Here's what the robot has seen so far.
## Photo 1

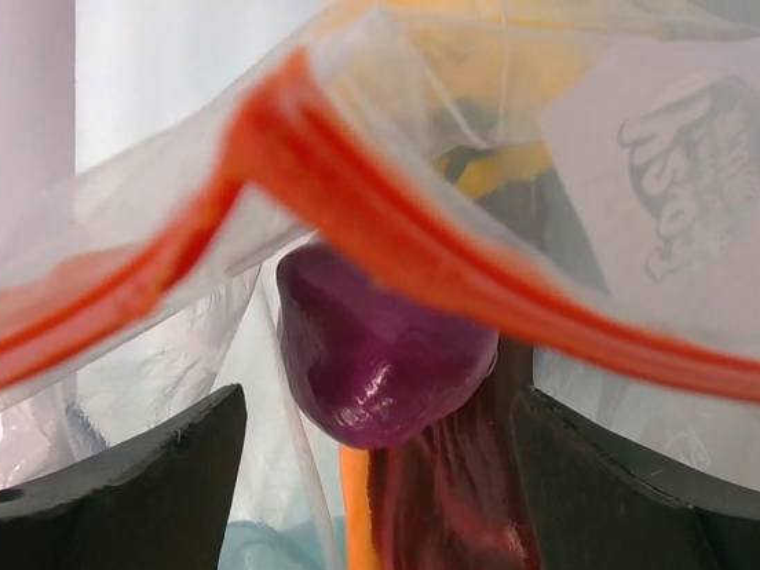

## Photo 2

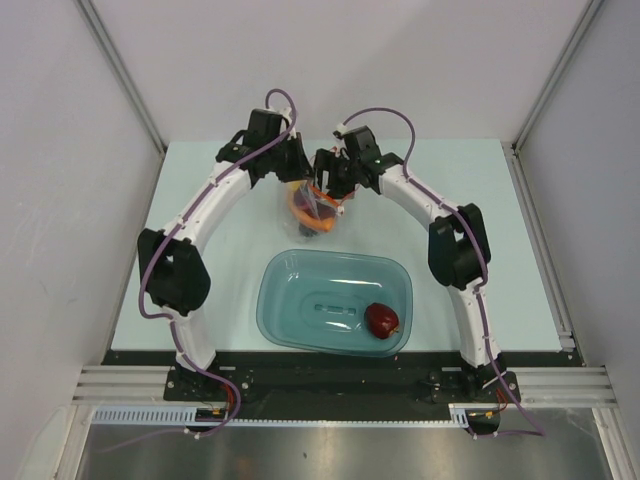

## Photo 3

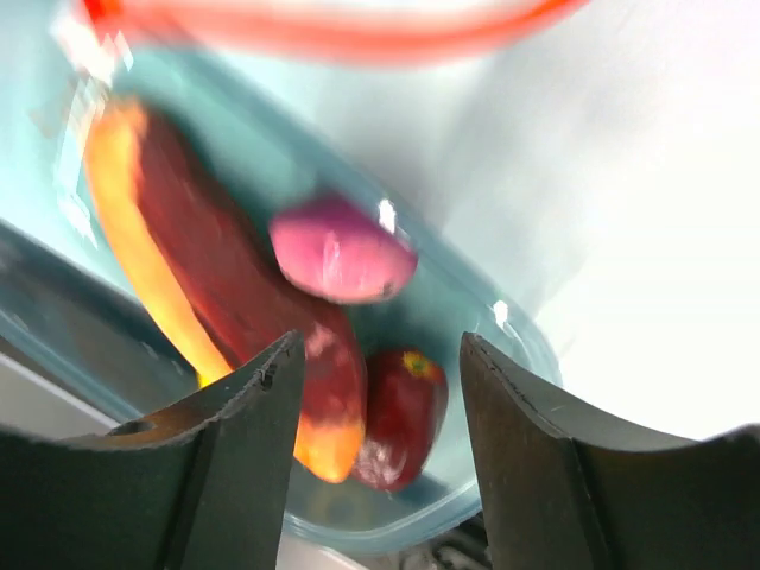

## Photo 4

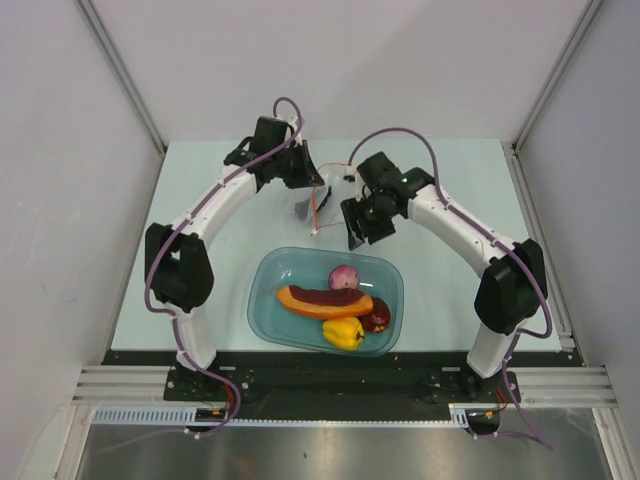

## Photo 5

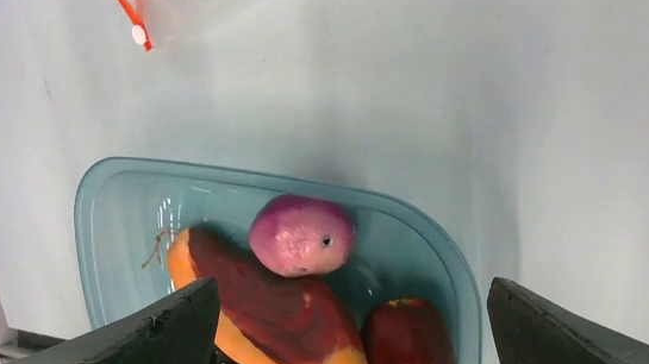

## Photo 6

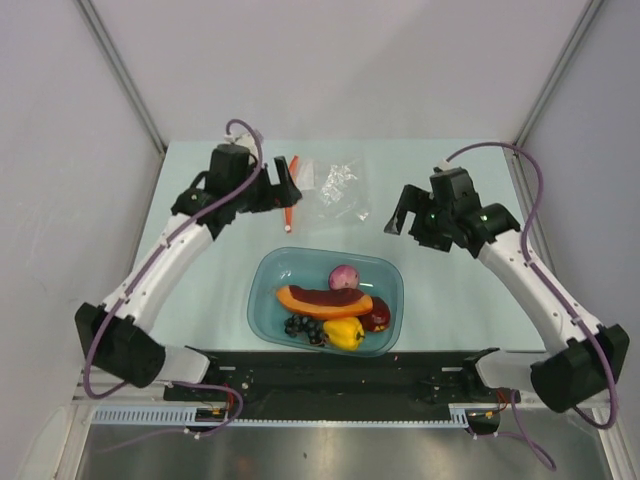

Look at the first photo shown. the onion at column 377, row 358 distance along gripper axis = 0.006 m
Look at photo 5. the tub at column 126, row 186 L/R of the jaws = Left
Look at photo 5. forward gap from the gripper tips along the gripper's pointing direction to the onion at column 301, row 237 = 0.115 m
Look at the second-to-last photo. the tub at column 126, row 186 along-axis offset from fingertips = 0.206 m
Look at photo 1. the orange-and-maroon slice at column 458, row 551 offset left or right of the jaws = 0.030 m to the right
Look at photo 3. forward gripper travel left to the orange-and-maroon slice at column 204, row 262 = 0.098 m
